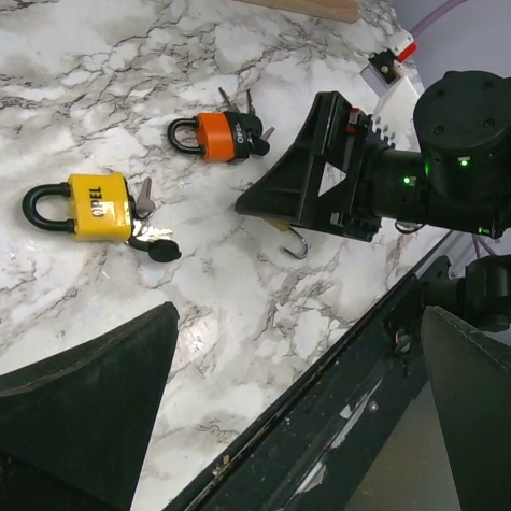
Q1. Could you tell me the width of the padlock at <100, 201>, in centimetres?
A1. The true width of the padlock at <100, 201> is 4.5 centimetres.

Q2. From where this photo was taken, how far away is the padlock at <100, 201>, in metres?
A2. The range from the camera to the padlock at <100, 201> is 0.290 metres.

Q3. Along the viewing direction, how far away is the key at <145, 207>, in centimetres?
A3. The key at <145, 207> lies at roughly 33.8 centimetres from the camera.

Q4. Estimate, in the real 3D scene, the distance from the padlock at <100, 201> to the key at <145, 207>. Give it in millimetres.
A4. The 3D distance between the padlock at <100, 201> and the key at <145, 207> comes to 49 millimetres.

